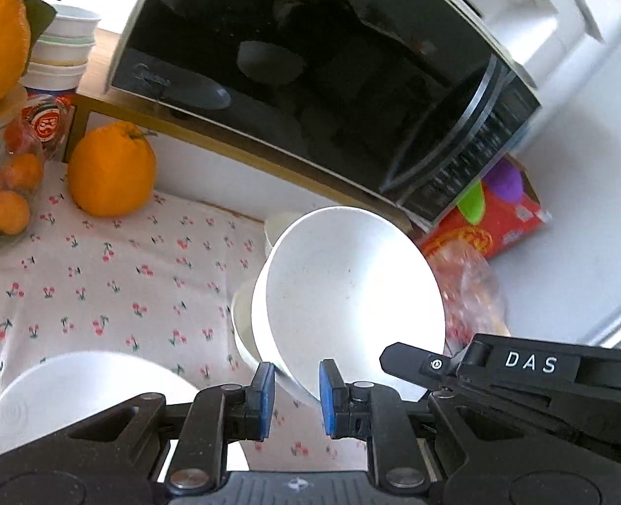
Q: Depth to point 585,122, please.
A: 656 millimeters.
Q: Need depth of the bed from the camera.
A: I can't see the bed here.
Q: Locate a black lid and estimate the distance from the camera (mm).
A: The camera can't see the black lid from here.
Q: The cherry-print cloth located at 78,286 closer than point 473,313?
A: Yes.
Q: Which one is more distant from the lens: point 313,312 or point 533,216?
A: Point 533,216.
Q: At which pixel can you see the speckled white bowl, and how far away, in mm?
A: 349,291, 204 millimeters
